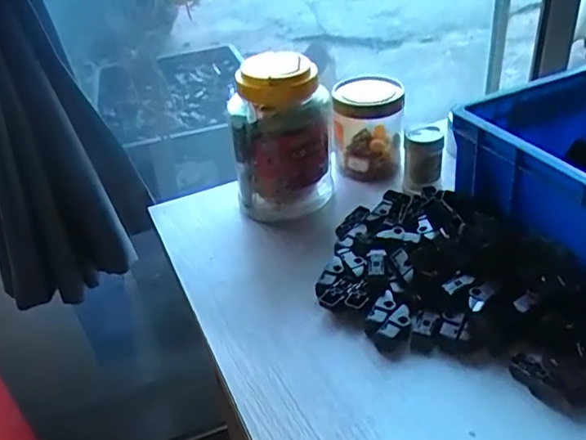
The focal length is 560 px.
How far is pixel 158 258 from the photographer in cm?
98.1

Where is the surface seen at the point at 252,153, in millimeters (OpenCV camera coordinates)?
(-44, -73, 616)

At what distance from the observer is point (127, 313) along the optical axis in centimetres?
111.3

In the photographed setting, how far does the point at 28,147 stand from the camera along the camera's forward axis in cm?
56.4

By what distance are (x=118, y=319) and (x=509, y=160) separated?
0.857 meters

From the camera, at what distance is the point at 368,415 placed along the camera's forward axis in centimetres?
43.7

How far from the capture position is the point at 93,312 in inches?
42.89

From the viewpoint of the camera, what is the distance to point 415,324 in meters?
0.484

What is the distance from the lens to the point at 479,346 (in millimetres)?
466

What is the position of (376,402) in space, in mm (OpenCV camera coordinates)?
(67, 146, 447)

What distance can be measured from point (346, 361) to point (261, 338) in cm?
8.1

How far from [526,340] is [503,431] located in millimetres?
79

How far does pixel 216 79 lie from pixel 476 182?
1037mm

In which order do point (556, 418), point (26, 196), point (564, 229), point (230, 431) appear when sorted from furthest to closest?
point (230, 431), point (26, 196), point (564, 229), point (556, 418)

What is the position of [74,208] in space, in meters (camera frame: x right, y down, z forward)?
(-0.250, -0.014, 0.640)

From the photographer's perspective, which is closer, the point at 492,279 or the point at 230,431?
the point at 492,279

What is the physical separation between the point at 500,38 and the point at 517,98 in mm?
458

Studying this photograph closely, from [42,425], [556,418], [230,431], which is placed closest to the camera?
[556,418]

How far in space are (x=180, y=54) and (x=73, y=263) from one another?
89.7cm

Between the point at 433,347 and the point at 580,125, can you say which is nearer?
the point at 433,347

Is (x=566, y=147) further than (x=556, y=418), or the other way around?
(x=566, y=147)

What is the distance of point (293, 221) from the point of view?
0.642 metres

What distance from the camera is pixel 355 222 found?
23.87 inches
